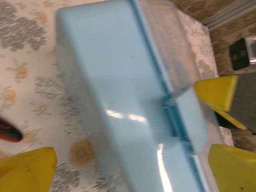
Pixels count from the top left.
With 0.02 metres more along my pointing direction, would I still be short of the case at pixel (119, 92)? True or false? true
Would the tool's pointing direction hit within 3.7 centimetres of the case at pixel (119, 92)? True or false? true
